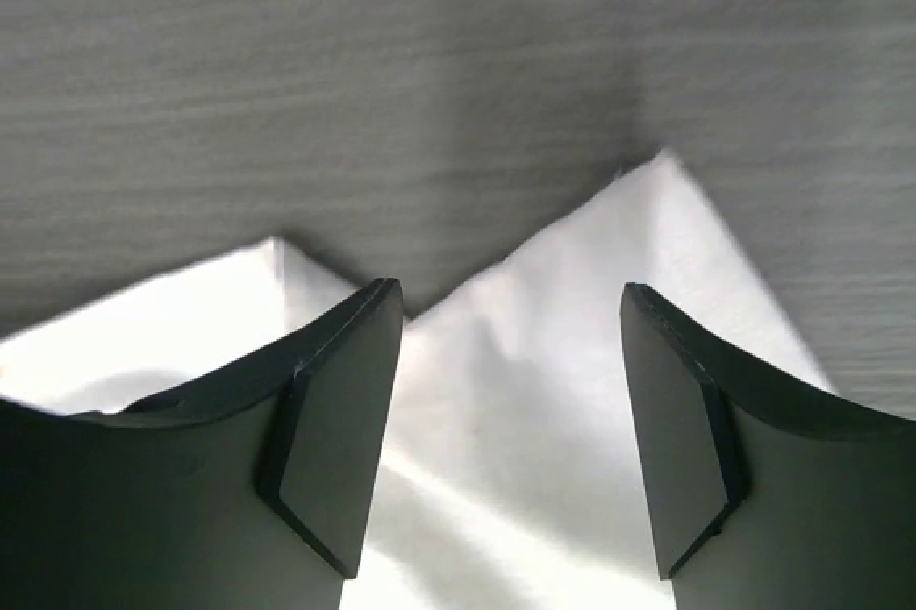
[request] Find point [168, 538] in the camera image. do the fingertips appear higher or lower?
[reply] Higher
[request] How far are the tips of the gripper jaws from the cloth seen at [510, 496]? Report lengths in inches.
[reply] Roughly 3.8 inches
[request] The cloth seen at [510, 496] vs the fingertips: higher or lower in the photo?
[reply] Lower
